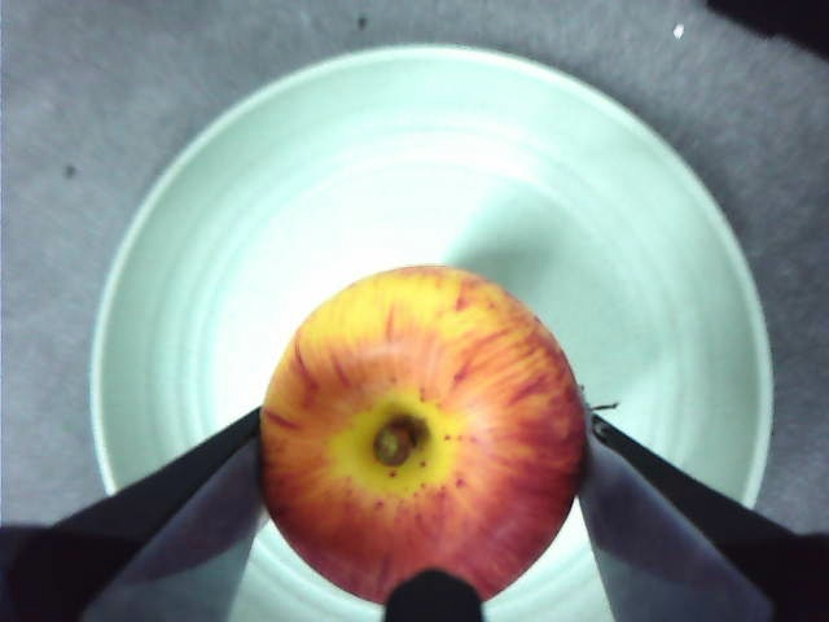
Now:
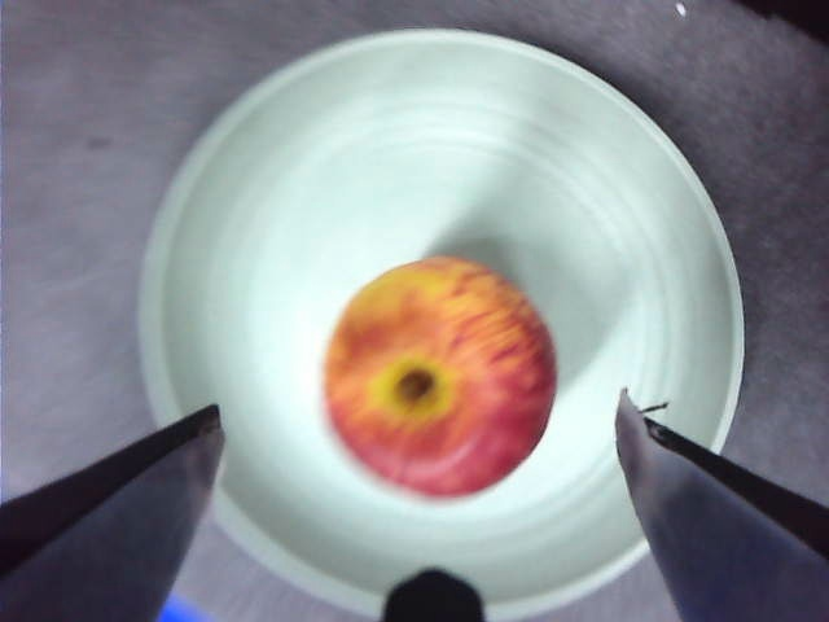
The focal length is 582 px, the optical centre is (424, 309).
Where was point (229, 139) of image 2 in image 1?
[204, 160]
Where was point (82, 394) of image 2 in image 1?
[28, 444]
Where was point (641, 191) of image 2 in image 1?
[646, 210]
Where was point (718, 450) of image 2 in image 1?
[750, 505]
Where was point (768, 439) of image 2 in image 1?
[805, 494]
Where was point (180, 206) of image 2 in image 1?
[147, 230]
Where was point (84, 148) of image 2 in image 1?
[55, 177]
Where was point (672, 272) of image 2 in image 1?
[685, 299]
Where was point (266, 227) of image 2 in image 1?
[240, 254]
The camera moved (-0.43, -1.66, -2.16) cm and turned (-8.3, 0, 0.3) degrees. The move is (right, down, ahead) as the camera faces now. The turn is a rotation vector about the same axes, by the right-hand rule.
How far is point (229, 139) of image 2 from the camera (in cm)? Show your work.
Same point in image 1: (204, 160)
Lens distortion: small
Corrected for the turn = (204, 160) rotated by (8.3, 0, -0.3) degrees = (192, 67)
Parallax in y = 67 - 139 = -72 px
Pixels from centre = 67 - 309 = -242 px
Depth = (focal length * move down - pixels from centre * move ahead) / parallax = (582 * (-1.66) - (-242) * (-2.16)) / (-72) = (-966.12 - 522.72) / (-72) = -1488.84 / (-72) = 20.7 cm
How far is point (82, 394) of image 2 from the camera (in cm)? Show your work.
Same point in image 1: (28, 444)
Lens distortion: small
Corrected for the turn = (28, 444) rotated by (8.3, 0, -0.3) degrees = (37, 359)
Parallax in x = 37 - 82 = -45 px
Pixels from centre = 37 - 424 = -387 px
Depth = (focal length * move right - pixels from centre * move ahead) / parallax = (582 * (-0.43) - (-387) * (-2.16)) / (-45) = (-250.26 - 835.92) / (-45) = -1086.18 / (-45) = 24.1 cm
